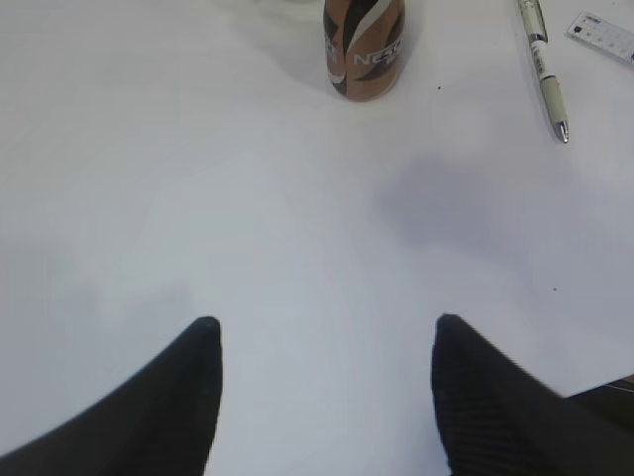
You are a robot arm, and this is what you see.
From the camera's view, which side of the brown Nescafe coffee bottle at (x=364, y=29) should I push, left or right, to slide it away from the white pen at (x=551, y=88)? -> right
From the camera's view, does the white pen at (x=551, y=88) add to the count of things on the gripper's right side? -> yes
